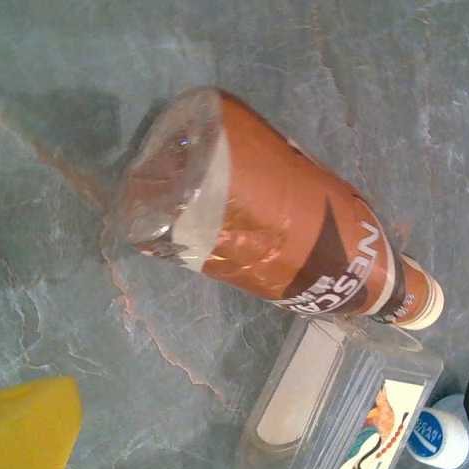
Query: In the camera's image, would moving the bottle at pixel (223,197) straight to the right head it toward the white cap at pixel (438,444)?
Result: yes
Query: With only the camera's flash lighting them and equally reflective surfaces, which should I tell someone will look brighter, the white cap at pixel (438,444) or the bottle at pixel (223,197)?
Result: the bottle
Query: Using a heat-style depth colormap where near is light and far is dark, would the white cap at pixel (438,444) or the bottle at pixel (223,197) be the darker patch? Answer the white cap at pixel (438,444) or the bottle at pixel (223,197).
Result: the white cap
Query: If a robot used the white cap at pixel (438,444)'s position as its estimate of where the bottle at pixel (223,197) is, which way would that estimate be off in the image, right or left?
Result: right
